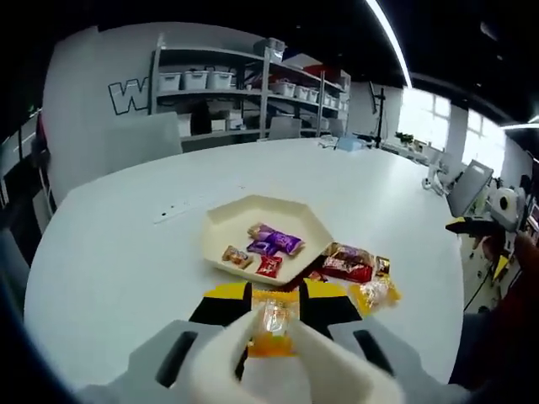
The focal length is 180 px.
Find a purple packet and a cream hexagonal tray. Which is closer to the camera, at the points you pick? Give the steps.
Purple packet: at (261, 247), depth ~ 26.0 cm
Cream hexagonal tray: at (229, 220), depth ~ 32.4 cm
Compare the depths: 26.0 < 32.4
Answer: purple packet
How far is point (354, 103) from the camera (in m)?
4.340
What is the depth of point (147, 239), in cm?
26.8
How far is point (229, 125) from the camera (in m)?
2.267
